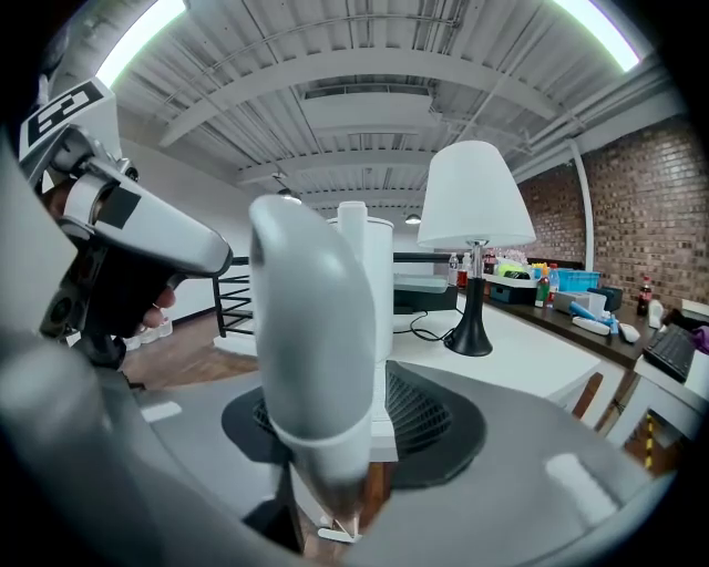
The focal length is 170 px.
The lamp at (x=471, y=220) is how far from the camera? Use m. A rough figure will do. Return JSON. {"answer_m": 0.2}
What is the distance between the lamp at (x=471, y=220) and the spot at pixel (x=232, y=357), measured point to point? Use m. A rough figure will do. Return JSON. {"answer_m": 2.0}
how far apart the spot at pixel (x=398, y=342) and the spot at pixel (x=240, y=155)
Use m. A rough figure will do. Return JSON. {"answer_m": 3.9}
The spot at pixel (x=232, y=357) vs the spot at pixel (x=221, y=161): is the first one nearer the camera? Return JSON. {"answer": true}
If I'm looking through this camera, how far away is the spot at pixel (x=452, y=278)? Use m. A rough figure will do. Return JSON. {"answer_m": 1.0}
